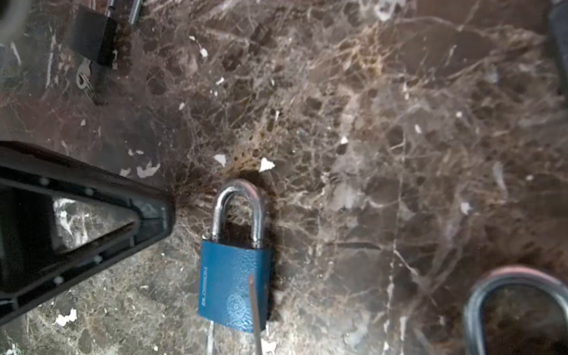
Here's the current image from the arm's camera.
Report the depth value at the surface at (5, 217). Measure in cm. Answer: Its depth is about 12.8 centimeters.
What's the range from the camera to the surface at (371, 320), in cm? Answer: Estimated at 13.4 centimeters.
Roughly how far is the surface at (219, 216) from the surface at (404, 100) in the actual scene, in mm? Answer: They're about 93 millimeters apart.
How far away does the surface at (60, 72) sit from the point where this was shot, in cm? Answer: It's 26.7 centimeters away.
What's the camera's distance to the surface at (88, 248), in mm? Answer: 145 millimeters from the camera.
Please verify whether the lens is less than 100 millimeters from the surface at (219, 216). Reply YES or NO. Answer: NO
